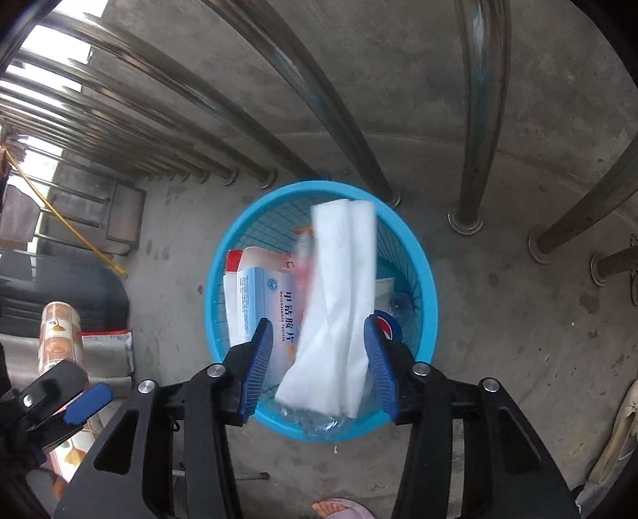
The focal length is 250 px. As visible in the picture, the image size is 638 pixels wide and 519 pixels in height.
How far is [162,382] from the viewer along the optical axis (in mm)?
684

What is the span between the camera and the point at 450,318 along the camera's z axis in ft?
1.045

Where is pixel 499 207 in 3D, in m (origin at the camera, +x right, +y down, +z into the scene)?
(0.278, -0.085, 0.290)

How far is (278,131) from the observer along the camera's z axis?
0.538 metres

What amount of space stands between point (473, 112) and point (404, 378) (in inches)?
6.82

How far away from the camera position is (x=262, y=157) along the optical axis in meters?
0.570

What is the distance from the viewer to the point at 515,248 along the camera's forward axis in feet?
0.898

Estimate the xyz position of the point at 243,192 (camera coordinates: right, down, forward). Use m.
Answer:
(-0.184, -0.177, 0.585)

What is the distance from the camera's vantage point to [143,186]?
1035 mm

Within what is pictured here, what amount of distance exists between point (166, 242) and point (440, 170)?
0.860 meters

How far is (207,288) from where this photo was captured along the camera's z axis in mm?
266

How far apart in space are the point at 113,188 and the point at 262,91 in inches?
38.83

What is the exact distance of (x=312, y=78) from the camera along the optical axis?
0.523ft

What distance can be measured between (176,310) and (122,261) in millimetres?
702

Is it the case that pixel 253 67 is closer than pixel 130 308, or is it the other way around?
pixel 253 67

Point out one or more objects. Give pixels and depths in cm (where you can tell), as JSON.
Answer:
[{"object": "basket", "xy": [319, 184], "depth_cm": 19.9}, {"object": "box", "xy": [259, 303]}, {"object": "white tissue", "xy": [342, 303]}, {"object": "slipper", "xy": [353, 511]}]

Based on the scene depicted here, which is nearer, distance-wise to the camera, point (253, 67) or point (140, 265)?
point (253, 67)

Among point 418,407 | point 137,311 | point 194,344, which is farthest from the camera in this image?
point 137,311
